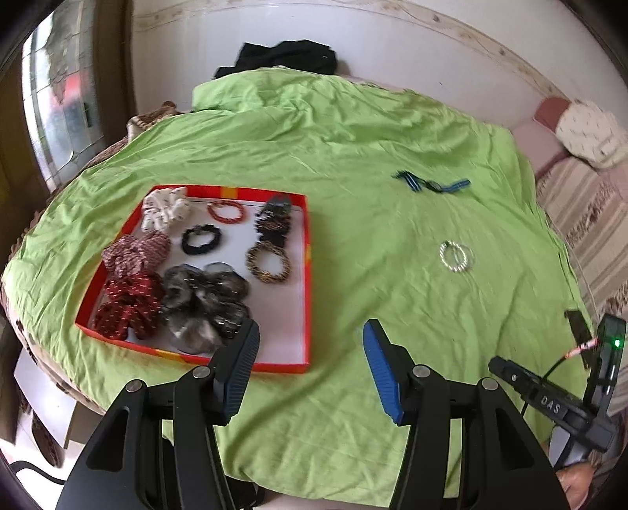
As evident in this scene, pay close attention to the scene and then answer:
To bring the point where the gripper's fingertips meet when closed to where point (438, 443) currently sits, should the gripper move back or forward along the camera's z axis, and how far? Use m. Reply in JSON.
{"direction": "back", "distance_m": 0.087}

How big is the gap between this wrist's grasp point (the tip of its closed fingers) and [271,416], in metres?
0.12

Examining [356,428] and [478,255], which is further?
[478,255]

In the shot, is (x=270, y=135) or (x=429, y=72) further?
(x=429, y=72)

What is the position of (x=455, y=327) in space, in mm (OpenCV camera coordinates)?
(193, 88, 275)

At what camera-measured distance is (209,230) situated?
0.31 metres

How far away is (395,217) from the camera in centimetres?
40.9

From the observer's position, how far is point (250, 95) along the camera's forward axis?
1.832 ft

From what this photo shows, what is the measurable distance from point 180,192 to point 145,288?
178 millimetres

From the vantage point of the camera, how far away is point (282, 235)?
1.087ft

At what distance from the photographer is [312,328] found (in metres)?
0.25

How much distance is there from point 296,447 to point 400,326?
18.0cm

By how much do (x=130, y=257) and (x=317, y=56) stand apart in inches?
31.61

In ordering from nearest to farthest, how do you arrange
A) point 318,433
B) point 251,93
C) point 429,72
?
1. point 318,433
2. point 251,93
3. point 429,72

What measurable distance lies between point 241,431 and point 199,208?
0.31 m

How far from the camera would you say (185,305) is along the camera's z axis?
0.639ft

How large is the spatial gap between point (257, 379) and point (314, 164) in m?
0.44

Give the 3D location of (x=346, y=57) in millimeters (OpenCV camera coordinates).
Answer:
(127, -763, 650)

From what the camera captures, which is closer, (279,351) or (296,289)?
(279,351)

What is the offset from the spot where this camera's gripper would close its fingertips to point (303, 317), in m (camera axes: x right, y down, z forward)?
(-0.009, 0.024, 0.123)

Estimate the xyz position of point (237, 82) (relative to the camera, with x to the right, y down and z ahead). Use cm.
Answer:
(-22.1, -53.3, 54.1)

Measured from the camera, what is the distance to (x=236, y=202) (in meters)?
0.36

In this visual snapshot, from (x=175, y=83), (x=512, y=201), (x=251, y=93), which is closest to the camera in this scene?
(x=512, y=201)

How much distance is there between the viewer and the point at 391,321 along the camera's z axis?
27.2 cm

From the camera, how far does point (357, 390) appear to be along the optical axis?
0.691ft

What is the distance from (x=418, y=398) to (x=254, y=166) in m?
0.48

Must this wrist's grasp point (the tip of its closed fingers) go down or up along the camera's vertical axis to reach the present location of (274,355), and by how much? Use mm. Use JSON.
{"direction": "down", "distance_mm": 56}
